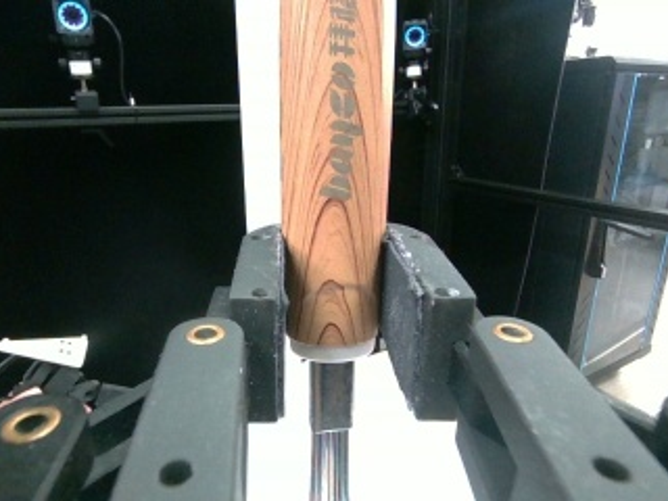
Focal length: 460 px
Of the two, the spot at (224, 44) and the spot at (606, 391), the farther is the spot at (606, 391).
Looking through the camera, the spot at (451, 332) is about 0.080m away.
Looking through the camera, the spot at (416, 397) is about 0.084m away.
